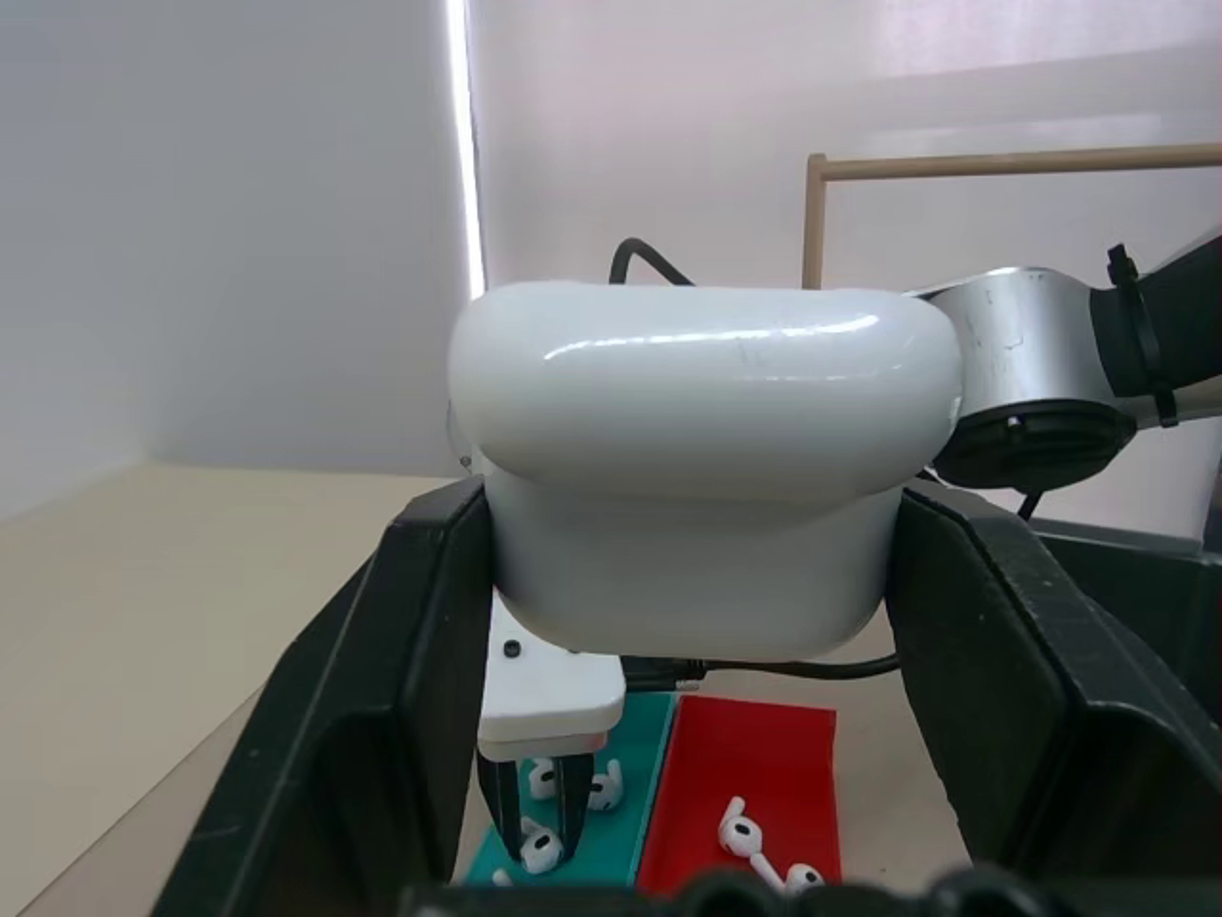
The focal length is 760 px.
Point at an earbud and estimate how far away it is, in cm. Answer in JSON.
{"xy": [608, 784], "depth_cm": 31.1}
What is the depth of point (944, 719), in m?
0.077
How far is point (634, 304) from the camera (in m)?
0.079
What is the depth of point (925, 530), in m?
0.085
